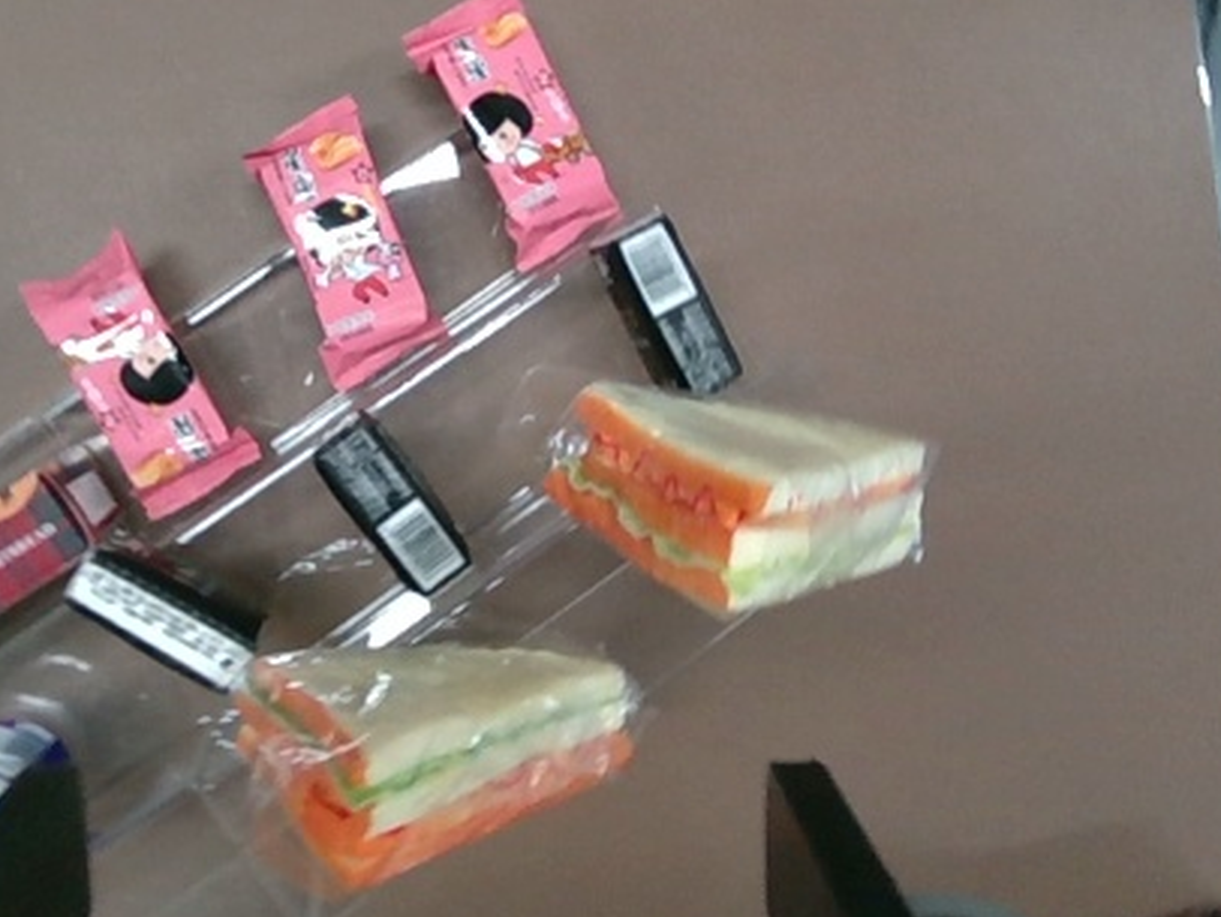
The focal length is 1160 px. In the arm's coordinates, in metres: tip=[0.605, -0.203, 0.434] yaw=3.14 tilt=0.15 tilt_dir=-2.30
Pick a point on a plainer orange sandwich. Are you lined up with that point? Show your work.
Plainer orange sandwich: pixel (437, 753)
Spot straight below the gripper: (414, 502)
Offset right in the picture ≈ 0.004 m
Offset up in the picture ≈ -0.066 m
Picture right, in the arm's axes = (cos(yaw), sin(yaw)) = (cos(3.14), sin(3.14)) = (-1.000, 0.002)
Picture up, in the arm's axes = (-sin(yaw), cos(yaw)) = (-0.002, -1.000)
Move = offset right × picture right + offset up × picture up = 0.004 × (-1.000, 0.002) + (-0.066) × (-0.002, -1.000) = (-0.004, 0.066) m
Target = tip + move = (0.605, -0.203) + (-0.004, 0.066) = (0.601, -0.137) m
Length of the move = √((-0.004)² + 0.066²) = 0.066 m
Lined up (within 0.02 m)? 0.066 ≥ 0.02, so no
